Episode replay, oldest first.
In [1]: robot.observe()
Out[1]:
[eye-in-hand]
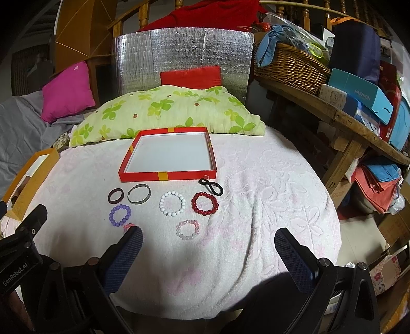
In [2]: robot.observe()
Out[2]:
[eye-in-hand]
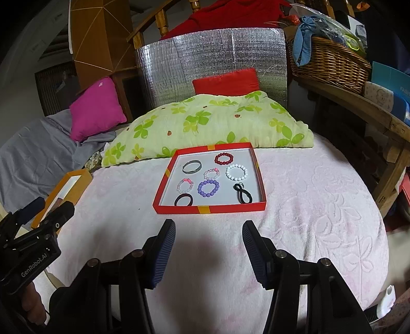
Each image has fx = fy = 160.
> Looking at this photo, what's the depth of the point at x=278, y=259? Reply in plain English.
I'd say 6.7 centimetres.
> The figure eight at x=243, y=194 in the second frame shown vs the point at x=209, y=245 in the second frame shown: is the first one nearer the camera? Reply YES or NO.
NO
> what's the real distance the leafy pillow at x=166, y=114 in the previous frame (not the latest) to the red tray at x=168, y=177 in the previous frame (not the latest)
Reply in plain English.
Straight line: 31.2 centimetres.
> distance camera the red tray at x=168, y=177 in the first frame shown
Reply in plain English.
40.2 centimetres, roughly.
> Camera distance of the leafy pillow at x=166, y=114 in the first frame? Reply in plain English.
It's 59.8 centimetres away.
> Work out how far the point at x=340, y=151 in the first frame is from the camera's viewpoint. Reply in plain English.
Its depth is about 47.3 centimetres.
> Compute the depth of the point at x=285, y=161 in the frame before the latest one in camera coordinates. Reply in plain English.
Estimated at 53.0 centimetres.
